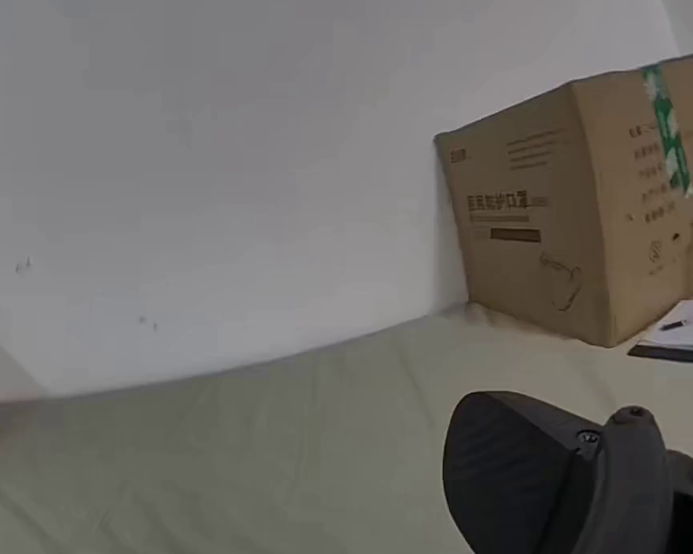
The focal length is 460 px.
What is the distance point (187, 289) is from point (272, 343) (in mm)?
280

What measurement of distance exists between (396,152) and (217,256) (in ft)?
1.920

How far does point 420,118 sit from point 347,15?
37.1cm

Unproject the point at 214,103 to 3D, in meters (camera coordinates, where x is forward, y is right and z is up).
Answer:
(1.135, -0.347, 0.468)

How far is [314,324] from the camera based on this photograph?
129.1 centimetres

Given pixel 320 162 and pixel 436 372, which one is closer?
pixel 436 372

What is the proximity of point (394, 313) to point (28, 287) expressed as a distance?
1.052 metres

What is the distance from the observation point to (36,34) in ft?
3.135

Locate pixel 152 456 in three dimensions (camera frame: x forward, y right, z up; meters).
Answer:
(0.770, -0.331, -0.350)

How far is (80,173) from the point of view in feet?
3.485

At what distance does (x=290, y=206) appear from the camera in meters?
1.231

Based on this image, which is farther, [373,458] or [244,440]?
[244,440]

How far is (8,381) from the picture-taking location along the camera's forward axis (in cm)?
108.1

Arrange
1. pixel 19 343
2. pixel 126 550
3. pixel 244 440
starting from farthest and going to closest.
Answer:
pixel 19 343 → pixel 244 440 → pixel 126 550

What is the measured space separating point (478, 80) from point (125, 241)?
3.824ft

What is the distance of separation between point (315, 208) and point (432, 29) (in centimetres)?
66.9

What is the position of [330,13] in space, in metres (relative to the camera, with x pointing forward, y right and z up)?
(1.186, -0.008, 0.753)

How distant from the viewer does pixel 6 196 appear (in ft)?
3.310

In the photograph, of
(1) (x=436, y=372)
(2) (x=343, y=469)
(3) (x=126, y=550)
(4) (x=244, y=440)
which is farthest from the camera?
(1) (x=436, y=372)

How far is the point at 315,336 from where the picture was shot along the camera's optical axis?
1.296 metres

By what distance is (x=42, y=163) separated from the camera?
3.368 feet

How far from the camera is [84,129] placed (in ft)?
3.433

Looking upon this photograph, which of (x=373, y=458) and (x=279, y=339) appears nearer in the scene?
(x=373, y=458)
